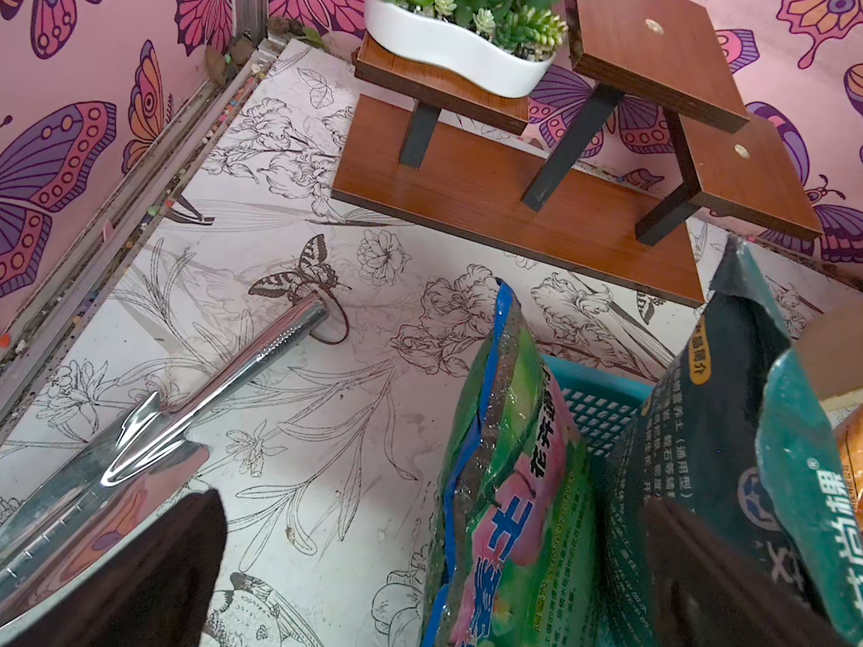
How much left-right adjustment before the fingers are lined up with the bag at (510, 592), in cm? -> I'd say 3.6 cm to the right.
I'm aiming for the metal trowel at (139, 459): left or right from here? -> Left, no doubt.
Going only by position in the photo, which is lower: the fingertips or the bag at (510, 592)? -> In the photo, the bag at (510, 592) appears lower than the fingertips.
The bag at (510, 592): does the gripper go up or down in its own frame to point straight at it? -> For pointing at the bag at (510, 592), the required vertical shift in the tool frame is down.
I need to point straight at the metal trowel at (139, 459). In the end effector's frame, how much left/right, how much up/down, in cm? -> You'd move 20.2 cm to the left and 16.0 cm down.
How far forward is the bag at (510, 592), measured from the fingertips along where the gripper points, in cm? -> Still 6.2 cm.
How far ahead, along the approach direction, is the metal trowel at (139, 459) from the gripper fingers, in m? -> Roughly 0.155 m ahead of the tips.
